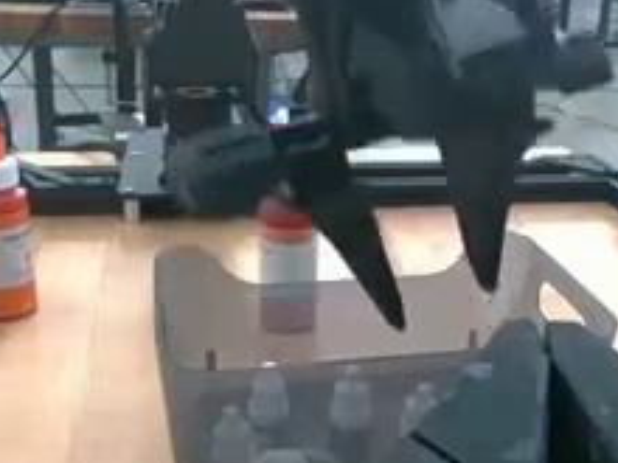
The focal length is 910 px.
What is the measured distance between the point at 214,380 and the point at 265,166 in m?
0.093

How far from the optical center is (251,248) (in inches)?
27.73

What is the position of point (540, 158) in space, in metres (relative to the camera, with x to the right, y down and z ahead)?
(0.231, -0.073, 0.878)

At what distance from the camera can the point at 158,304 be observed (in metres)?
0.444

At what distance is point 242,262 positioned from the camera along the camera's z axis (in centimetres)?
68.5

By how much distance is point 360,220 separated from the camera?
363 mm

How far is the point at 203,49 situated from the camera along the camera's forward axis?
69.8 cm

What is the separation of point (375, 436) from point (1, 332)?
0.927ft

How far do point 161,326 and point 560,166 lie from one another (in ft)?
1.783

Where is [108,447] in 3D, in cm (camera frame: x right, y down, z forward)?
(-9.5, 10.5, 46.0)

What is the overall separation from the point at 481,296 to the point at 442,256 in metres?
0.217

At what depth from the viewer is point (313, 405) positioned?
0.383 meters

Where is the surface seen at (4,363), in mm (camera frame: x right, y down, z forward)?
(-168, 74, 541)

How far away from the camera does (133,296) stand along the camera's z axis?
2.056ft

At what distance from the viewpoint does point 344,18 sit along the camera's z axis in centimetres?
34.3

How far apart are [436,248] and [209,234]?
179 mm

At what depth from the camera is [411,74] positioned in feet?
1.101
